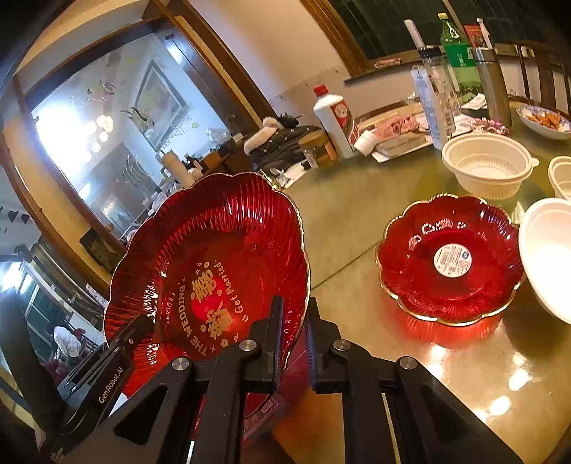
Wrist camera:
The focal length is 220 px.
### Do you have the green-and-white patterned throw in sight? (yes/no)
No

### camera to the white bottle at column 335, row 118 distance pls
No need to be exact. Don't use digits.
Forty-one centimetres

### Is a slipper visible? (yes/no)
No

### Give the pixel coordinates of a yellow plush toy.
Yellow plush toy not found

